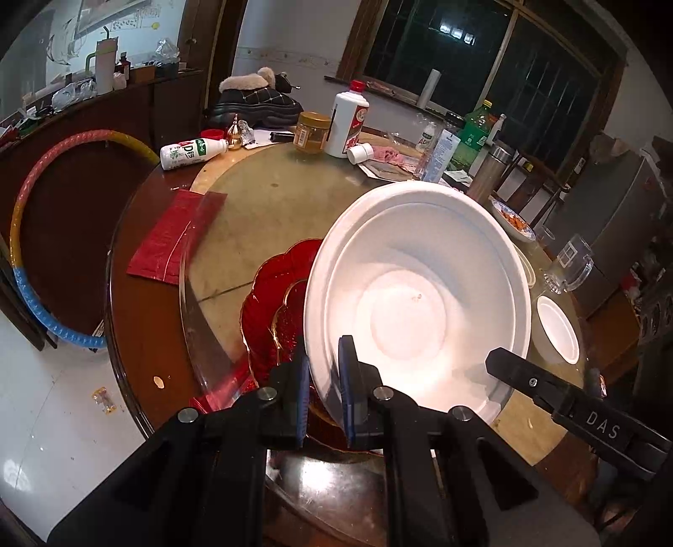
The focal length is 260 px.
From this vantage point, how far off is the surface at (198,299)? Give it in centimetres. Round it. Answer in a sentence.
The surface at (198,299) sits 26 cm from the camera.
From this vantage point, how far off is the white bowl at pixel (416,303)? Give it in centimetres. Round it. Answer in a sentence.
The white bowl at pixel (416,303) sits 17 cm from the camera.
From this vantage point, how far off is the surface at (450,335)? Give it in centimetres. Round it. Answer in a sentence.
The surface at (450,335) sits 16 cm from the camera.
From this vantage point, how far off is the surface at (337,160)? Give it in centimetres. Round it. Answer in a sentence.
The surface at (337,160) sits 59 cm from the camera.
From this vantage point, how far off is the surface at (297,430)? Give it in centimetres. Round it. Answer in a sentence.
The surface at (297,430) sits 7 cm from the camera.
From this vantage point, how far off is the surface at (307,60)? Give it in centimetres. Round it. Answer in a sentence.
The surface at (307,60) sits 128 cm from the camera.
